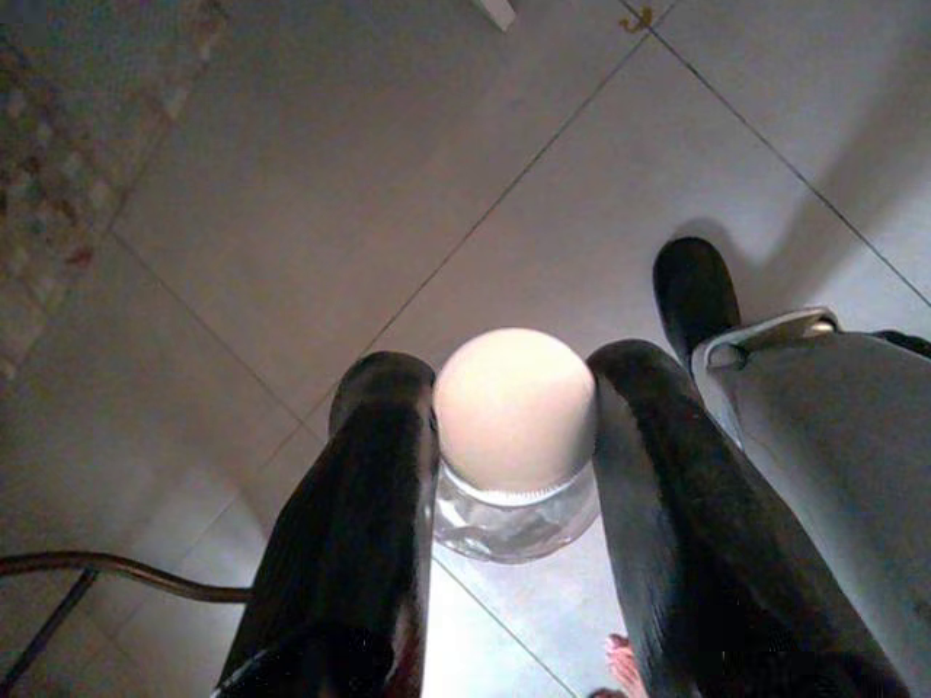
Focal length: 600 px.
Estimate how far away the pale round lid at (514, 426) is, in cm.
9.1
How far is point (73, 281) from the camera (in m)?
0.812
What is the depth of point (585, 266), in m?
0.617
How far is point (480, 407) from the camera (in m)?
0.089
